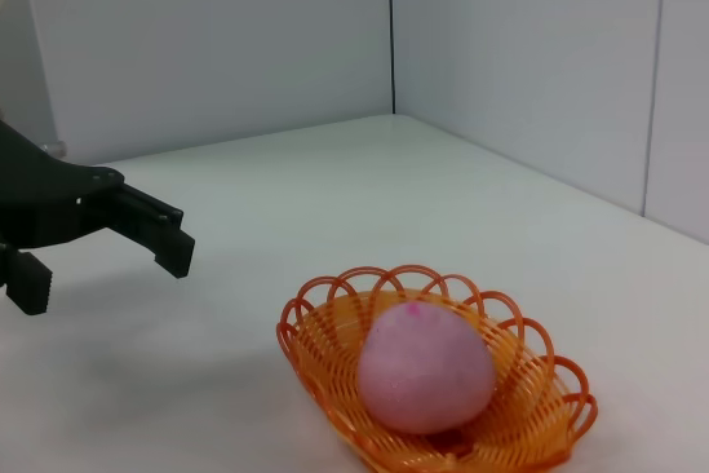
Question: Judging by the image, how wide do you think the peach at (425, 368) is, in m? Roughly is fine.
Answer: ~0.07 meters

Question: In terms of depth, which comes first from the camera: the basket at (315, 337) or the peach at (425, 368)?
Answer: The peach

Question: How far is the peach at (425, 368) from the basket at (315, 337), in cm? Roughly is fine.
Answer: ~9 centimeters

